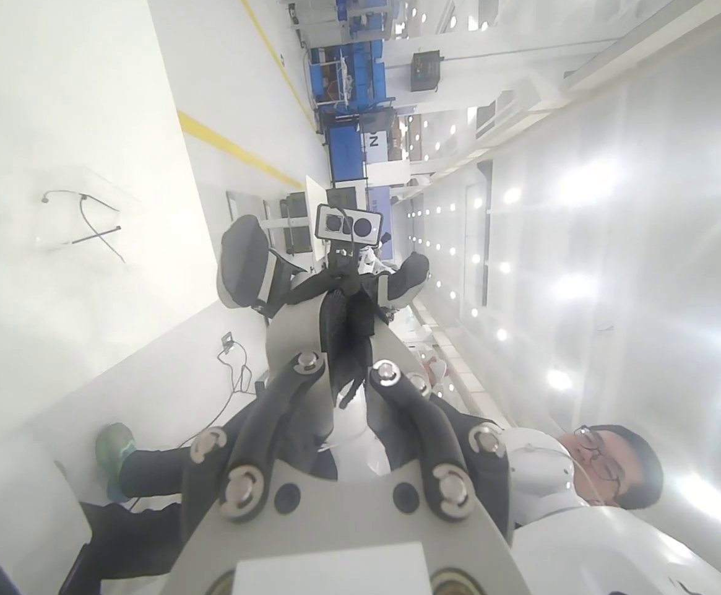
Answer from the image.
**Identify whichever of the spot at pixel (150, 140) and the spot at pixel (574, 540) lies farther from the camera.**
Probably the spot at pixel (150, 140).

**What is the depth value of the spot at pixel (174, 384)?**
About 1.34 m from the camera.

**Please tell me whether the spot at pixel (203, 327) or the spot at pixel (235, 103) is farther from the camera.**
That would be the spot at pixel (235, 103).

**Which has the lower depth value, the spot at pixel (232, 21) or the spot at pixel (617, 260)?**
The spot at pixel (232, 21).

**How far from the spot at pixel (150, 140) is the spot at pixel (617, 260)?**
Straight line: 5.10 m.

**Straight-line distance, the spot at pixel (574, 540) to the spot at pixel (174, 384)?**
That's roughly 1.56 m.

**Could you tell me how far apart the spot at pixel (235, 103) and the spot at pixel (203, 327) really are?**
It comes to 1.88 m.

